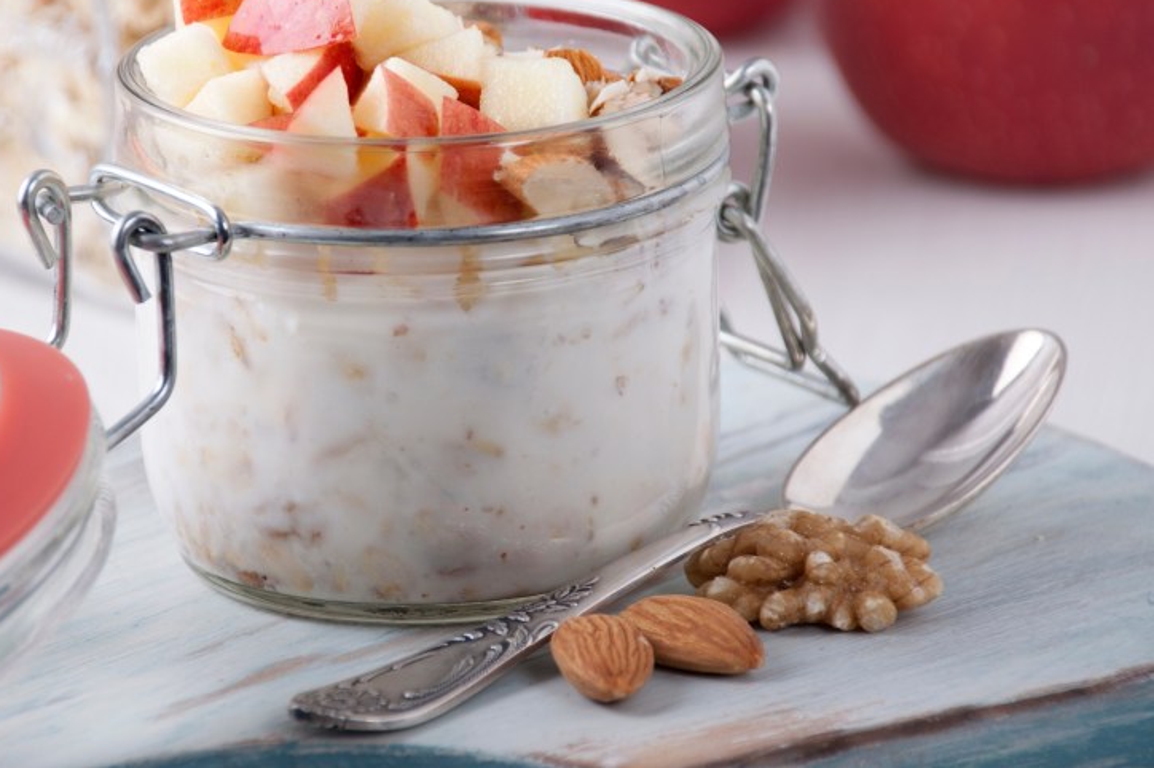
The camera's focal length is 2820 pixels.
Operator: How far away from the viewer does the silver spoon sit?
A: 432 mm
B: 183 mm
C: 281 mm
D: 664 mm
Robot: A
Operator: How far away from the viewer does the whole almond seen at (x=697, y=634) sit?
A: 754 mm
B: 3114 mm
C: 371 mm
D: 1533 mm
Robot: C
Operator: How far away from the viewer does the chopped apple piece seen at (x=305, y=2) sit?
A: 730 mm
B: 382 mm
C: 2666 mm
D: 1395 mm
Robot: B
